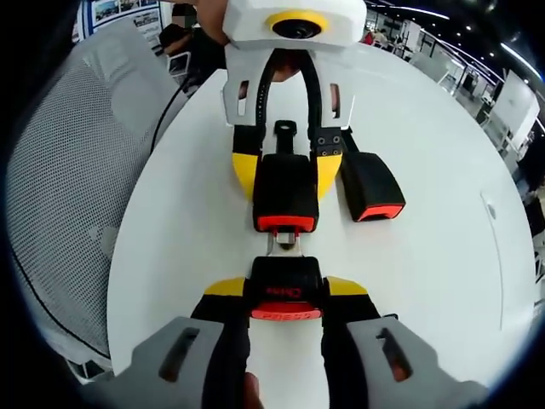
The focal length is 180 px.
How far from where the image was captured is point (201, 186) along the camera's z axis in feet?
0.58

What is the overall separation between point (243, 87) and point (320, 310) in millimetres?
160

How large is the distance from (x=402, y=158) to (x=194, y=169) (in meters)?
0.27

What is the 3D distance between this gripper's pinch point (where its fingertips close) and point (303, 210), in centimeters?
5.9

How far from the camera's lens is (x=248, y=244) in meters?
0.15

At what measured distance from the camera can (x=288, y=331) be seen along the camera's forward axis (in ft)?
0.37

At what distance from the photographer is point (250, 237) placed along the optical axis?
15.1 cm

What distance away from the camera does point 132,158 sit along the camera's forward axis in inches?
7.31

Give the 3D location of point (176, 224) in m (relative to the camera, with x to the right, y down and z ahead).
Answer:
(-0.098, 0.020, 0.153)

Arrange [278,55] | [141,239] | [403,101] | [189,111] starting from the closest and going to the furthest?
[278,55] < [141,239] < [189,111] < [403,101]

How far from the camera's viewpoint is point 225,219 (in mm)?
159

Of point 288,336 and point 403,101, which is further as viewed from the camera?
point 403,101

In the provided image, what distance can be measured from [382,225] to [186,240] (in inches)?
7.44

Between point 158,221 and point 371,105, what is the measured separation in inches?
14.84

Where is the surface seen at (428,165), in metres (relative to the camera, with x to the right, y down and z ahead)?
(0.233, -0.058, 0.204)

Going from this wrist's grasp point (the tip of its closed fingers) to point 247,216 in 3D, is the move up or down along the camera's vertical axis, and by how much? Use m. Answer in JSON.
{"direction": "up", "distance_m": 0.050}

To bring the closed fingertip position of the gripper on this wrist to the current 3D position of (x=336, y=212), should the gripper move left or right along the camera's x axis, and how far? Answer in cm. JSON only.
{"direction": "right", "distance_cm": 5.1}

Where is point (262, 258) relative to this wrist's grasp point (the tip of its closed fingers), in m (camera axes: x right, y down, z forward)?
(-0.016, -0.021, 0.002)

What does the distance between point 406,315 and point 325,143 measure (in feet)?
0.57

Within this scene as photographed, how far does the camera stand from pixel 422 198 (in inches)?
6.98

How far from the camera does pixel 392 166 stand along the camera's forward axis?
0.644ft

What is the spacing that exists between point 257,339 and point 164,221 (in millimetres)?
138

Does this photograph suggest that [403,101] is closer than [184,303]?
No

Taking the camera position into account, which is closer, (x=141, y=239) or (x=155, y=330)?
(x=155, y=330)

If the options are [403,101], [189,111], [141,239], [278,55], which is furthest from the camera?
[403,101]

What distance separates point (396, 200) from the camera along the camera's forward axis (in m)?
0.14

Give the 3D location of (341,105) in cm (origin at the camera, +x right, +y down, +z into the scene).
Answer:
(4.5, -7.0, 11.0)
